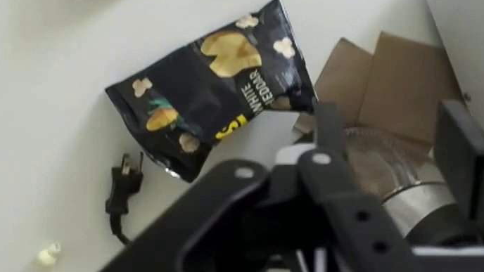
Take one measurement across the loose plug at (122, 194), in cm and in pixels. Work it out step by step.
Actual size ≈ 7.4 cm
Edge pixels: (115, 236), (130, 155)
Size in pixels = √((130 - 115)² + (236 - 155)²) = 82 px
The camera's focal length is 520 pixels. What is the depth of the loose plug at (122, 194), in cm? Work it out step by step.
Depth = focal length × actual size / size in pixels = 520 × 7.4 / 82 = 46.9 cm
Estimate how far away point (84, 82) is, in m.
0.448
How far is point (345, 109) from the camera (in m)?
0.531
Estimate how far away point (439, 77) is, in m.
0.561
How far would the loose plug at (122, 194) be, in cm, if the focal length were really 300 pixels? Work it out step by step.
Depth = focal length × actual size / size in pixels = 300 × 7.4 / 82 = 27.1 cm
